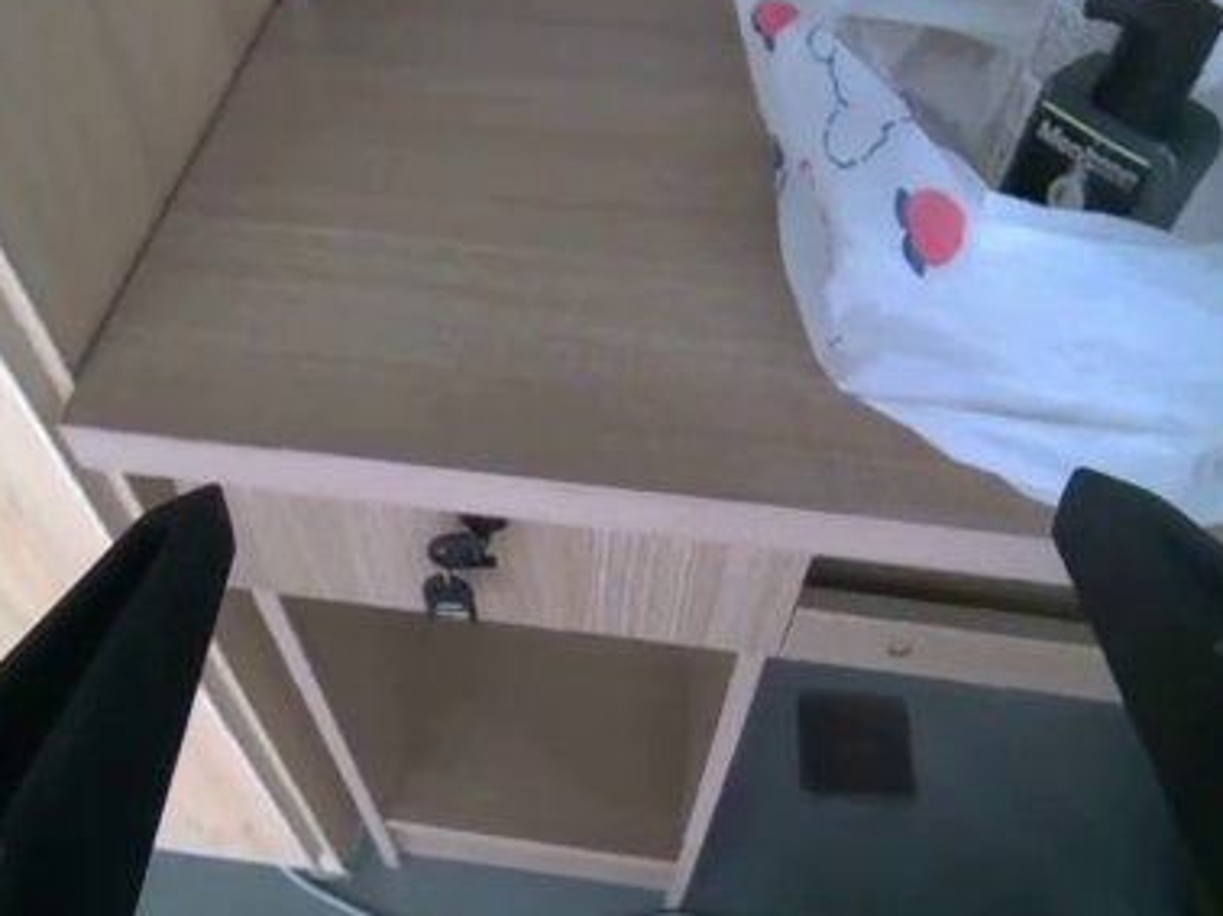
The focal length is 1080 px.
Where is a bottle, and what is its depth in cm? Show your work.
Position in the image: (1117, 147)
Edge pixels: (1058, 74), (1222, 144)
Span in the image = sqrt((1222 - 1058)**2 + (144 - 74)**2) = 178 px
Real span ~ 6.4 cm
Distance from the camera = focal length * real span / span in the image = 1080 * 6.4 / 178 = 38.8 cm
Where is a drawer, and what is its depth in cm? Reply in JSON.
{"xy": [645, 587], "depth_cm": 51.0}
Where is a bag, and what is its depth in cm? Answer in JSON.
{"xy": [1075, 341], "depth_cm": 35.9}
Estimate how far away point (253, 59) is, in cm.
58.4
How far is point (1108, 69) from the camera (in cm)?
38.8
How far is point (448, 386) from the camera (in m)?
0.452
